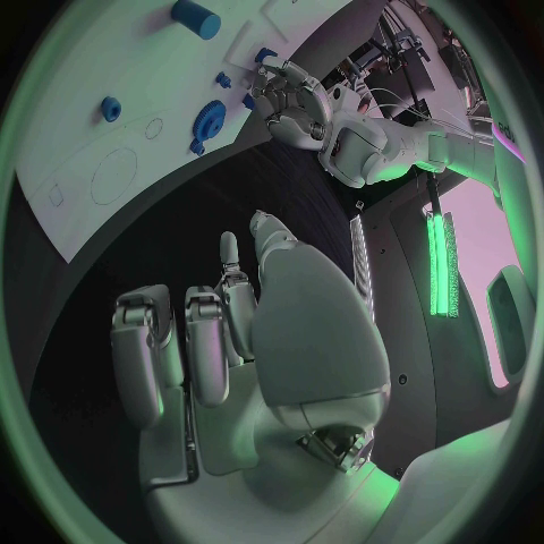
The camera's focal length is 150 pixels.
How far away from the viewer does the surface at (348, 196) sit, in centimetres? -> 235.8 cm.
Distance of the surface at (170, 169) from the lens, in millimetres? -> 200 mm.
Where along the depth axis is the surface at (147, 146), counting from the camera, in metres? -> 0.124 m.
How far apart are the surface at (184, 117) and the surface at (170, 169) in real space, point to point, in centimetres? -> 8.2 cm.
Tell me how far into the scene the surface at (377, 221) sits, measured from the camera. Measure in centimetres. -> 198.4 cm.
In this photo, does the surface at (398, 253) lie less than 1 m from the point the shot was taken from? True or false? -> False.
